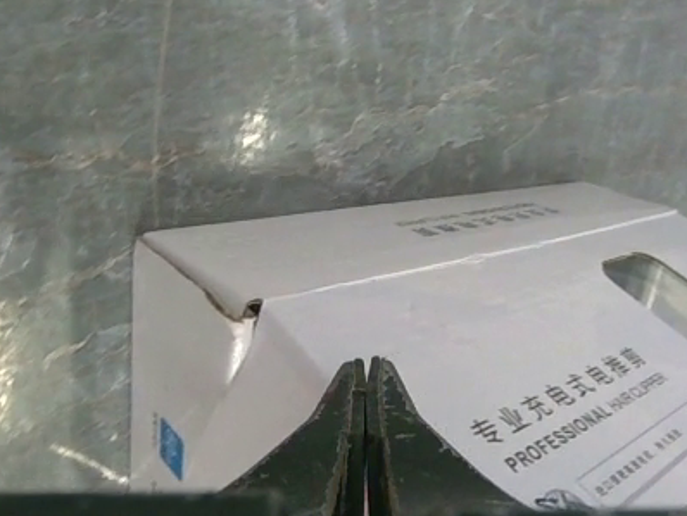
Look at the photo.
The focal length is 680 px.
the point at <368, 337> distance from lens	17.1 cm
the point at <551, 192> camera range	34.1 cm
depth separation the point at <206, 366> to the point at <304, 94>	5.0 cm
Euclidean the point at <529, 50>–the point at <304, 94>	12.9 cm
farthest of the point at <114, 313> and the point at <529, 50>	the point at <529, 50>
distance from camera to the point at <308, 81>	23.1 cm
the point at <114, 313>–the point at <551, 192> distance	22.4 cm
